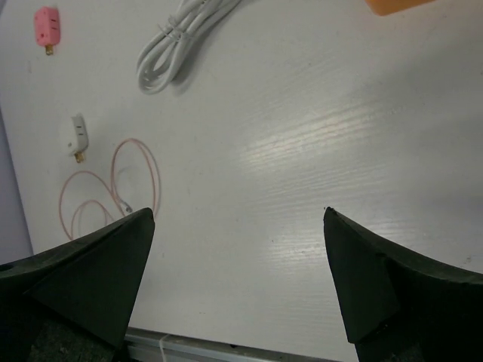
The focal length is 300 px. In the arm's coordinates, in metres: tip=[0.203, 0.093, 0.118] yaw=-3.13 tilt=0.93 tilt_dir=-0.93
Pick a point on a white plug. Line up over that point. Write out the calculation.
White plug: at (78, 133)
Where the gripper would land: (330, 182)
Offset right in the picture: about -0.421 m
Offset up in the picture: about 0.038 m
Picture right, in the arm's axes = (cos(yaw), sin(yaw)) = (cos(-3.13), sin(-3.13)) = (-1.000, -0.012)
Picture up, in the arm's axes = (-sin(yaw), cos(yaw)) = (0.012, -1.000)
Move = offset right * picture right + offset up * picture up = -0.421 * (-1.000, -0.012) + 0.038 * (0.012, -1.000) = (0.421, -0.033) m
Goal = tip + move = (0.203, 0.093) + (0.421, -0.033) = (0.624, 0.060) m
Distance to move = sqrt(0.421^2 + (-0.033)^2) = 0.422 m
Lined up before the move (within 0.02 m)? 0.422 >= 0.02, so no
